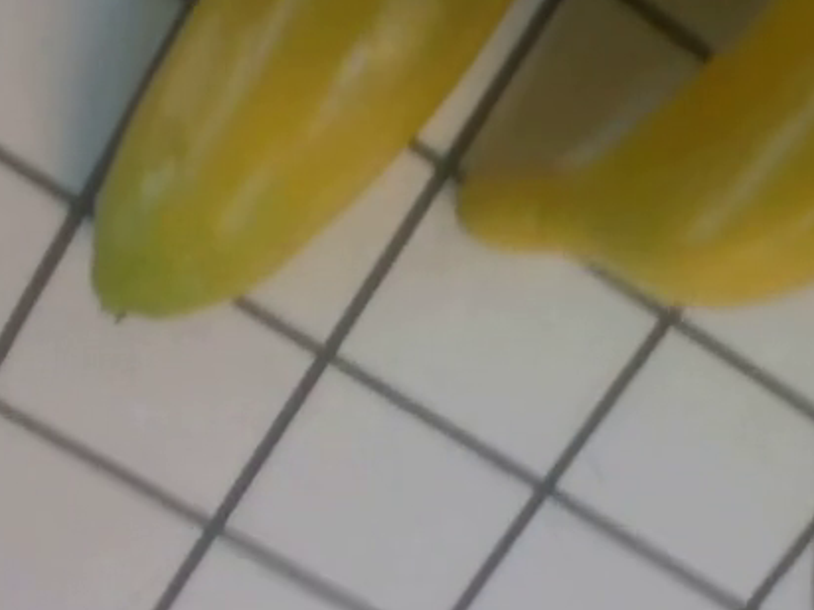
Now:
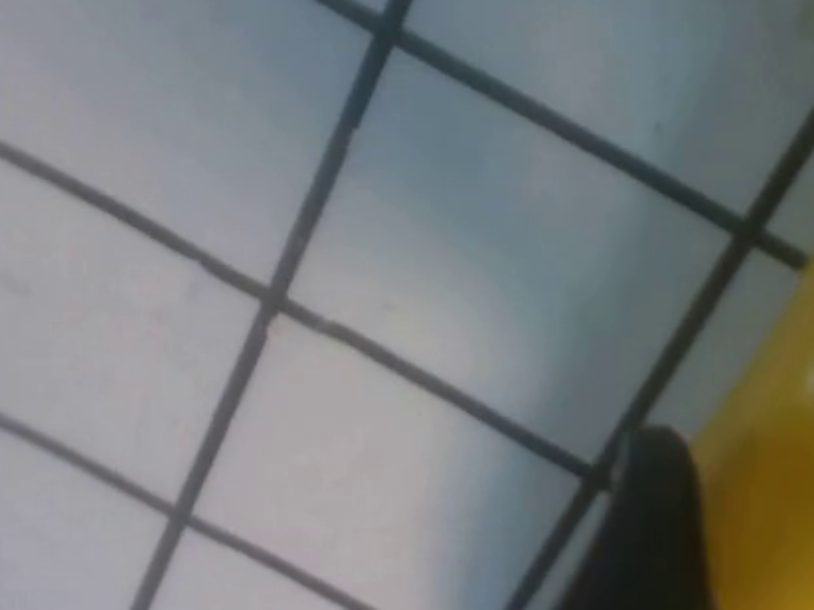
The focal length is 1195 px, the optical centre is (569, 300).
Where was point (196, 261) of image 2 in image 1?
out of view
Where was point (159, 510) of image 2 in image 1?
out of view
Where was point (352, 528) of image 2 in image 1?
out of view
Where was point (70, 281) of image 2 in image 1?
out of view
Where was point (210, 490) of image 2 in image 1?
out of view
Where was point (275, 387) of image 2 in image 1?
out of view
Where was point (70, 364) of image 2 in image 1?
out of view
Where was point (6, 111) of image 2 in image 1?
out of view
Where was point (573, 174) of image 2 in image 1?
out of view
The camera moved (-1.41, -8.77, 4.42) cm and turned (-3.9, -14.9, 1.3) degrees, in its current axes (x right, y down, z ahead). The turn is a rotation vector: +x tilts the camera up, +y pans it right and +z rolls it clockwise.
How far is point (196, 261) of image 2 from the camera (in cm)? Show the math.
Same point in image 1: out of view, so can't triangulate
Estimated depth ≈ 16.4 cm
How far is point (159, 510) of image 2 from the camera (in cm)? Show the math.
Same point in image 1: out of view, so can't triangulate
Estimated depth ≈ 18.2 cm
